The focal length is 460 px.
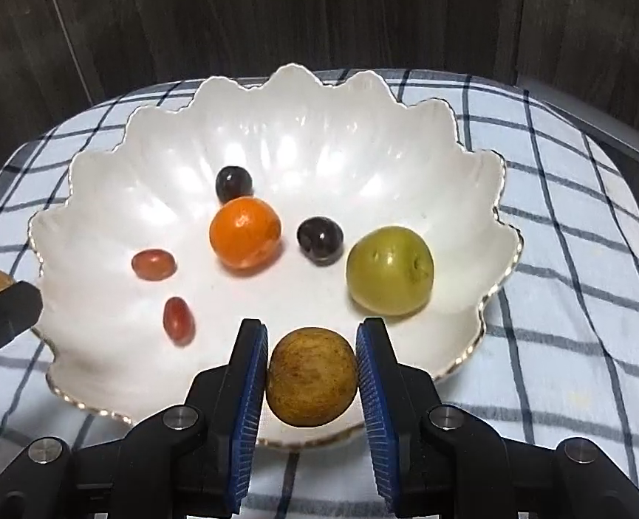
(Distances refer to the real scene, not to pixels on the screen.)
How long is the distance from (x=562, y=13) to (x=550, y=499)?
21.01 inches

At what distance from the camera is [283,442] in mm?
164

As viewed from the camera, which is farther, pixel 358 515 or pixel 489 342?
pixel 489 342

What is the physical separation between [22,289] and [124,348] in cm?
10.1

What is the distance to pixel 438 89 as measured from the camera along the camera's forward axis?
16.14 inches

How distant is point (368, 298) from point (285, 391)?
138 mm

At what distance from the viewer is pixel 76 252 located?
0.871 feet

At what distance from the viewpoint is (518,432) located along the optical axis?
208 millimetres

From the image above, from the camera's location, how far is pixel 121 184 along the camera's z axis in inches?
12.03

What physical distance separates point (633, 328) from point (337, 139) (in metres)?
0.244

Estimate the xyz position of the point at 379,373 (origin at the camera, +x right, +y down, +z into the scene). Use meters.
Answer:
(0.012, 0.024, 0.093)

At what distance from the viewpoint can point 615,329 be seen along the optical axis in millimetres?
232

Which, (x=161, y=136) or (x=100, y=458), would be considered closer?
(x=100, y=458)

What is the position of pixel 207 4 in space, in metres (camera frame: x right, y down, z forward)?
(-0.168, -0.379, 0.592)

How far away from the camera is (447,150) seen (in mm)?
278

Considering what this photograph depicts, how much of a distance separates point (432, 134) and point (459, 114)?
117 mm

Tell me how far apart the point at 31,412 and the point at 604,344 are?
0.348 meters

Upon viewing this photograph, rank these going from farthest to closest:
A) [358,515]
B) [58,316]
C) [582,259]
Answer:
[582,259] → [58,316] → [358,515]

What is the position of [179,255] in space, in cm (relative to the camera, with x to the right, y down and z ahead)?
(-9.6, -0.1, 30.3)

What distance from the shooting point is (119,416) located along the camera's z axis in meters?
0.176

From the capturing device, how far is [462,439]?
7.1cm

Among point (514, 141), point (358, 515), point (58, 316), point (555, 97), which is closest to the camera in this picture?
point (358, 515)

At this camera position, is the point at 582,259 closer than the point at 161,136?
Yes
